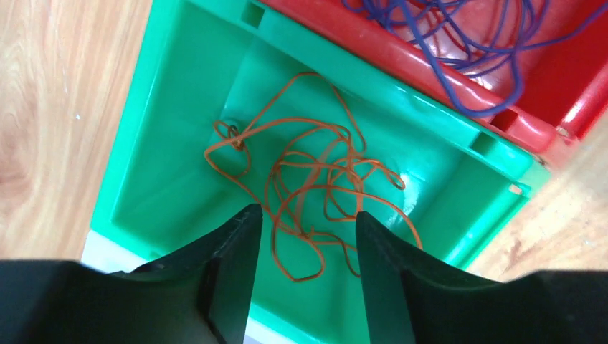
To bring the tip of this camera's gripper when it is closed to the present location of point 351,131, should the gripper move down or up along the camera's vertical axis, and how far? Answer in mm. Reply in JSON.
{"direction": "up", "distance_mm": 44}

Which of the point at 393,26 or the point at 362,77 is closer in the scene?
the point at 362,77

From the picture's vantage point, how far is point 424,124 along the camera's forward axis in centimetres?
10.4

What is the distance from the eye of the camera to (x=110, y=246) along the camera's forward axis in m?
0.143

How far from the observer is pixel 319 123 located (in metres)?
0.185

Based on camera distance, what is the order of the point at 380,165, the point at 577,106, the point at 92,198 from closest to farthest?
the point at 577,106 < the point at 380,165 < the point at 92,198

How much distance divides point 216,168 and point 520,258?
0.203 m

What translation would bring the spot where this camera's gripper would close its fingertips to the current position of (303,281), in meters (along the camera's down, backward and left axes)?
(0.038, -0.016, 0.002)

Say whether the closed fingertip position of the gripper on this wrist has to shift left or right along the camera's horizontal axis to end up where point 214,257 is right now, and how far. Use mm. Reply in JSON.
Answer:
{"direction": "left", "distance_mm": 25}

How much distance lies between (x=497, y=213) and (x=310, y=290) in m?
0.100

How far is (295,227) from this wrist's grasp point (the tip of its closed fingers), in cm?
5.7

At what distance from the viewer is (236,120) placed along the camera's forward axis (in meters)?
0.193

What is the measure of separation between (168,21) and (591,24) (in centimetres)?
17.5

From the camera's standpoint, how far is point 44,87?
0.694 ft

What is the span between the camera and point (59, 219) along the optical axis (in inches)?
9.75

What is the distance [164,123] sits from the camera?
13.5cm

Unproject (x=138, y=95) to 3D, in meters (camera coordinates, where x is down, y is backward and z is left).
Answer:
(-0.030, -0.118, 0.066)

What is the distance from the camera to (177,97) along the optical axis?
13.4cm

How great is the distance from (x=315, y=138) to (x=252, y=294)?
96 millimetres

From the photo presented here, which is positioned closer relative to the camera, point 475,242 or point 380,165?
point 475,242

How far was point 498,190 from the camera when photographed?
0.141 metres

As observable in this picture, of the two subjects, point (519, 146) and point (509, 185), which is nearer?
point (519, 146)

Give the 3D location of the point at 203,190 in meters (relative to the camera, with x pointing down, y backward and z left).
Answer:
(0.009, -0.191, 0.065)

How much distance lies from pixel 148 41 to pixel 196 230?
92mm

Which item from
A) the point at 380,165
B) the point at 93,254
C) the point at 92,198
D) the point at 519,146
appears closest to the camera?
the point at 519,146

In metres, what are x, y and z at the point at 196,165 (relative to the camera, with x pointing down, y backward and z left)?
(-0.006, -0.191, 0.070)

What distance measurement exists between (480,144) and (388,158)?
8.2cm
